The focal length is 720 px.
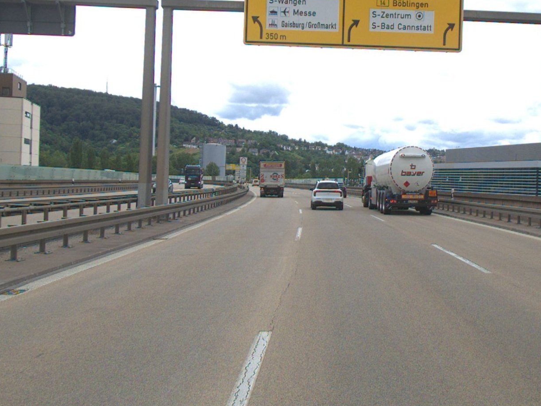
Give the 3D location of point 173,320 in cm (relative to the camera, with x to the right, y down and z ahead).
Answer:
(-108, 125, 813)

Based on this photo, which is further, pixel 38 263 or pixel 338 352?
pixel 38 263

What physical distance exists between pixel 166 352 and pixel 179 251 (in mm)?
9383

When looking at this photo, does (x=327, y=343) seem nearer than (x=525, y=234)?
Yes

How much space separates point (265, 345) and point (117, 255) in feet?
29.1

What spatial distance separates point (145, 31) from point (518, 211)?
15.2m

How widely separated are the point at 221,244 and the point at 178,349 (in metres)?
11.5

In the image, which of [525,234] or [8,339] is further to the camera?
[525,234]

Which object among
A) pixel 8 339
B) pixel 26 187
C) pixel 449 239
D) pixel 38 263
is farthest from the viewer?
pixel 26 187

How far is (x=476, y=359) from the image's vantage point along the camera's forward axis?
636 cm

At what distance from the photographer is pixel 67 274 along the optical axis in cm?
1219

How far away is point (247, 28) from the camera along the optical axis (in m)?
26.2

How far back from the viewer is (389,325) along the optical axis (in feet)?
25.6

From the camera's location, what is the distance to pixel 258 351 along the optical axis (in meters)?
6.68

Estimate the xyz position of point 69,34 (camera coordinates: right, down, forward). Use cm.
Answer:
(-756, -606, 2740)

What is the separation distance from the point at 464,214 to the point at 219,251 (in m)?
21.2

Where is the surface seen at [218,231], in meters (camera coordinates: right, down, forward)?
(-1.60, 0.86, 22.65)

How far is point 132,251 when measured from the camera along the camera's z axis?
16138 millimetres

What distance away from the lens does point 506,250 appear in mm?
16644

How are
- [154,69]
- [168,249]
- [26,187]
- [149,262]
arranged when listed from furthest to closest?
[26,187] → [154,69] → [168,249] → [149,262]

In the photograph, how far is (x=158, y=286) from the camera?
10.8 meters

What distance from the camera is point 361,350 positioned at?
6629 mm

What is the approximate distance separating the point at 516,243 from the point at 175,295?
11630 mm
